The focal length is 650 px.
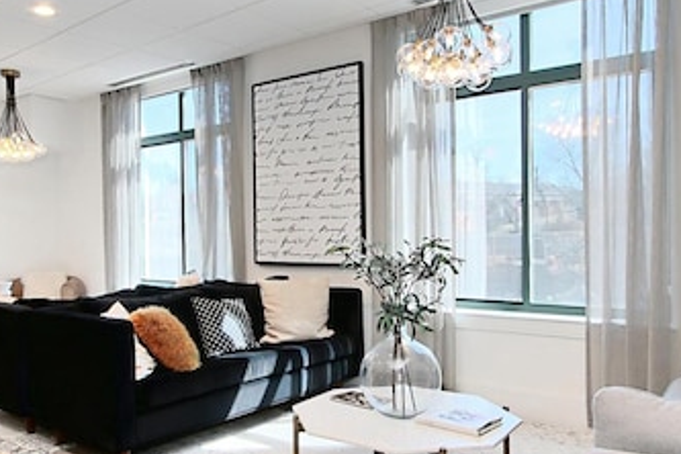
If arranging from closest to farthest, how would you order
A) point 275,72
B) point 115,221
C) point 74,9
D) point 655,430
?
1. point 655,430
2. point 74,9
3. point 275,72
4. point 115,221

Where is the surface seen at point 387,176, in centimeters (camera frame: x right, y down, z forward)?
(33, -37, 502)

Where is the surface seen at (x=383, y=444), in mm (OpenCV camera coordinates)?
(168, 899, 2669)

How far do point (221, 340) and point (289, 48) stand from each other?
8.68ft

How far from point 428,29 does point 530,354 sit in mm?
2315

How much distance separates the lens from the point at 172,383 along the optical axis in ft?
11.5

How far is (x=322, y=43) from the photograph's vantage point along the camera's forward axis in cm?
545

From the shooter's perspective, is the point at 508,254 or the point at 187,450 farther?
the point at 508,254

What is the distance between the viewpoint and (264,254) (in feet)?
18.9

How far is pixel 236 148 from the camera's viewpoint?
19.4 ft

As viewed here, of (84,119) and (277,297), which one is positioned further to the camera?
(84,119)

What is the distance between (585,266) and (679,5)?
5.11 feet

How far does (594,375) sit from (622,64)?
6.14 feet

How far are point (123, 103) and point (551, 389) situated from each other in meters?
5.12

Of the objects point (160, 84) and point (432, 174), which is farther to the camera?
point (160, 84)

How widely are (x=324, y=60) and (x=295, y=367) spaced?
2.54 m

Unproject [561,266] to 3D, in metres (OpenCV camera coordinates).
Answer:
(1.44, 0.28, 4.53)

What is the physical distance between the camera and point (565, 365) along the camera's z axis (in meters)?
4.36

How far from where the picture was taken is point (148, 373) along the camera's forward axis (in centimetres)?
356

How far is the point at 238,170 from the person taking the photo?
591 cm

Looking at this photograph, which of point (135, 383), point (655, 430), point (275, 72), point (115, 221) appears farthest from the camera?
point (115, 221)

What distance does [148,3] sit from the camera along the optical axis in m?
4.36

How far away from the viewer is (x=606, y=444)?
1.80 m
